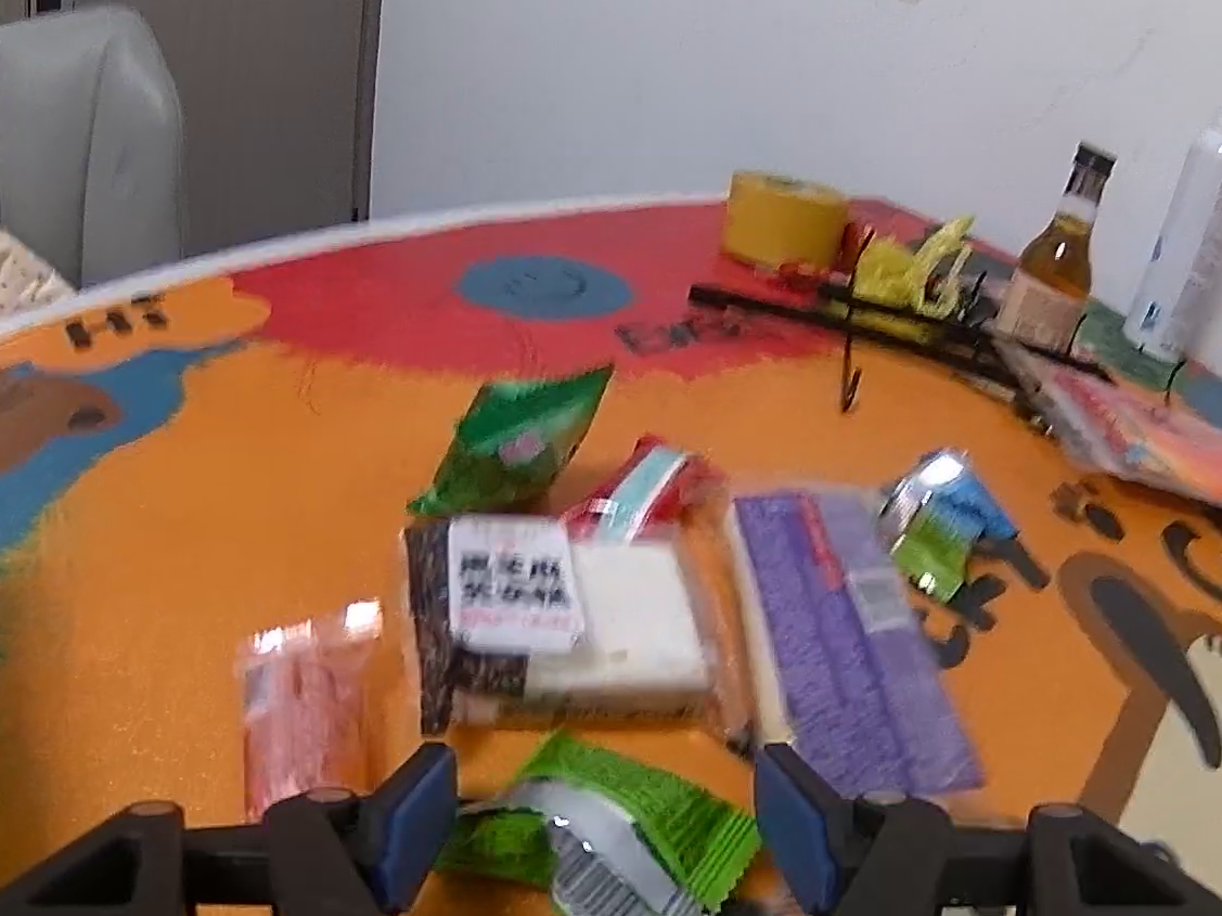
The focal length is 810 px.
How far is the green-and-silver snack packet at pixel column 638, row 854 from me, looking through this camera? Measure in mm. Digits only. 135
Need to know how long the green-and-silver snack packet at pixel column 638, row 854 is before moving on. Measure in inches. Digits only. 1.8
